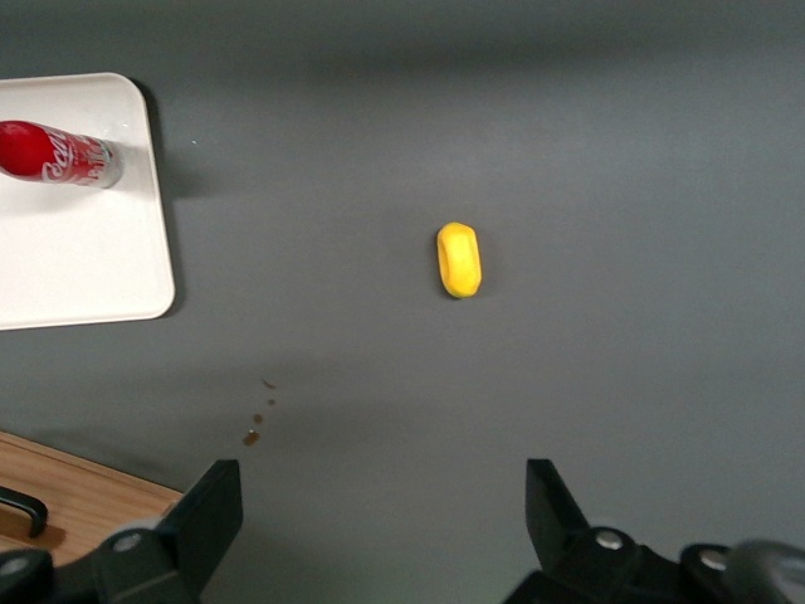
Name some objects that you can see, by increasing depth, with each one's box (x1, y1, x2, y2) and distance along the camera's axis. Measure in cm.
- red Coca-Cola bottle: [0, 121, 122, 187]; 41.1 cm
- yellow object: [436, 223, 482, 298]; 51.3 cm
- white tray: [0, 73, 175, 330]; 54.8 cm

